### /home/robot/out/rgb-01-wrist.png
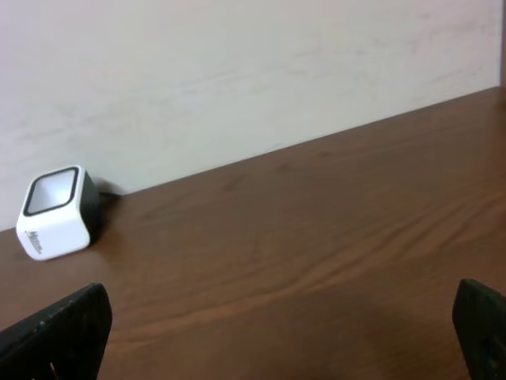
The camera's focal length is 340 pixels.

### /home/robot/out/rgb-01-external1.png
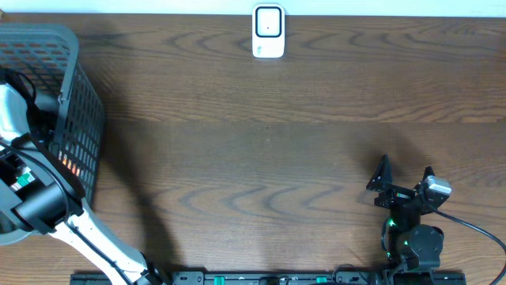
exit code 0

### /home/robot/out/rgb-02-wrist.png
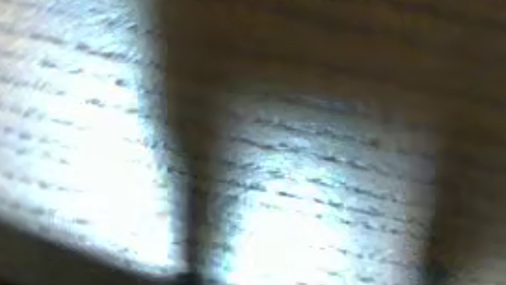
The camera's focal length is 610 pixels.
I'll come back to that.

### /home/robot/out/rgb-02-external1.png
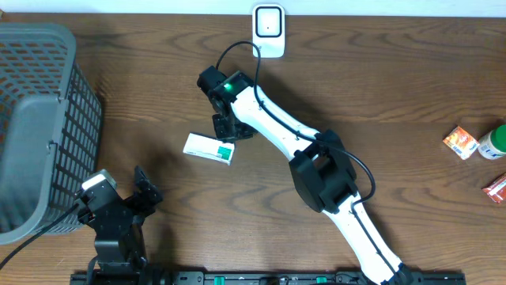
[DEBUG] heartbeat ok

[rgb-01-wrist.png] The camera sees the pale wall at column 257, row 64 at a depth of 0.545 meters.
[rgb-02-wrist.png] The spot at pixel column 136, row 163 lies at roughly 0.089 meters from the camera.
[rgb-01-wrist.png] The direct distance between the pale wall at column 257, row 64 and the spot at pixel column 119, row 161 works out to 0.281 meters.
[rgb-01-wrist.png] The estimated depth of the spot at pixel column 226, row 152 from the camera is 0.606 meters.
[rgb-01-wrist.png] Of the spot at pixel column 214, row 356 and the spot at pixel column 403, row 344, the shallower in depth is the spot at pixel column 403, row 344.
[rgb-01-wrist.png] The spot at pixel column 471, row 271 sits 0.285 meters from the camera.
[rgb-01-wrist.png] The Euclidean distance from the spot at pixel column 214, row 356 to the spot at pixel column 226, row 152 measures 0.378 meters.
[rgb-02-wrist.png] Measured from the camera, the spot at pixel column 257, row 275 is 0.098 meters away.
